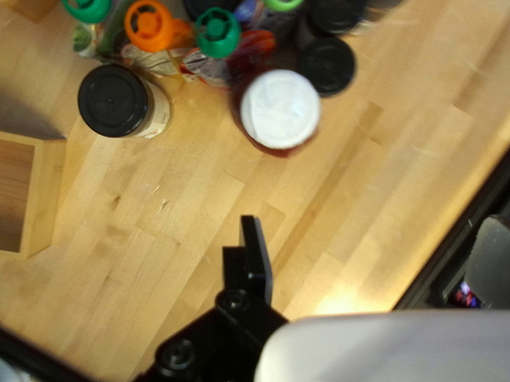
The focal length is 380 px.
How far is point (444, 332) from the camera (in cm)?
7.7
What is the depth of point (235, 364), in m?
0.10
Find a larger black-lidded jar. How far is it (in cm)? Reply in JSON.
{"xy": [124, 104], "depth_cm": 29.2}
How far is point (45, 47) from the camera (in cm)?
41.2
